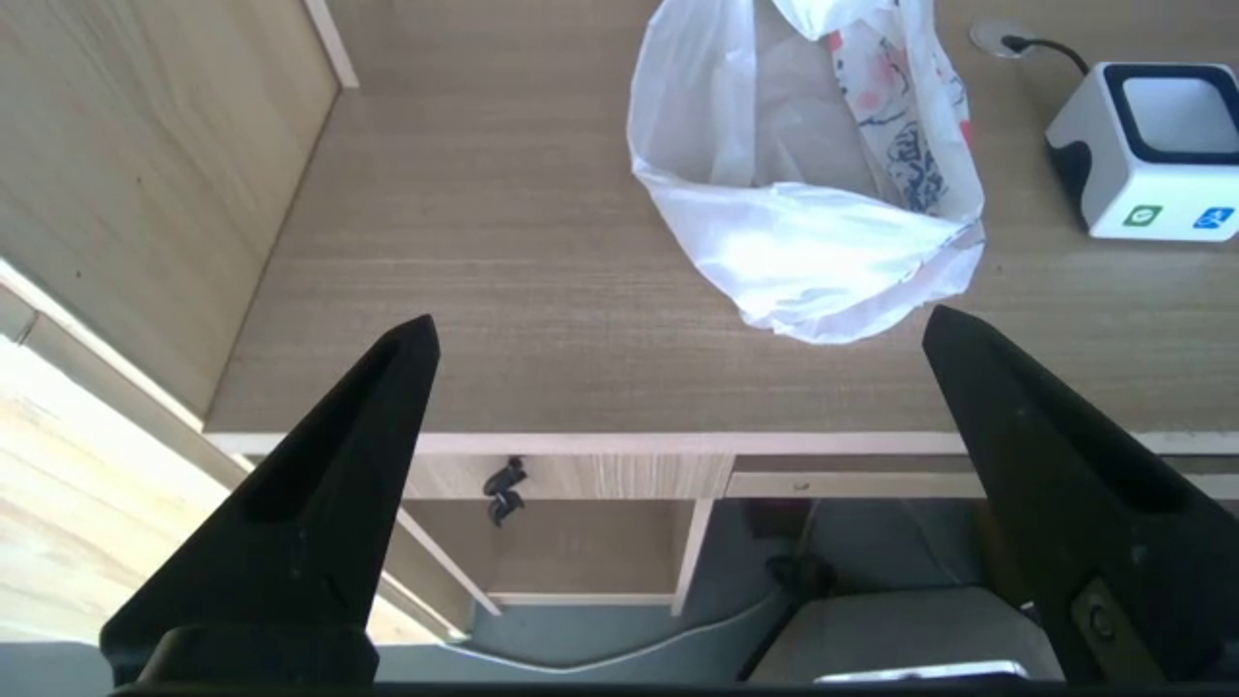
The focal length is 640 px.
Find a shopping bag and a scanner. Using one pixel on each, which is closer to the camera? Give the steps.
Shopping bag: pixel (814, 194), depth ~ 33.8 cm
Scanner: pixel (1147, 144), depth ~ 41.0 cm
Compare the depths: 33.8 < 41.0
Answer: shopping bag
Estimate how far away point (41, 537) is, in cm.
47.2
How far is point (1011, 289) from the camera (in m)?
0.42
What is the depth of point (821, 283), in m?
0.36
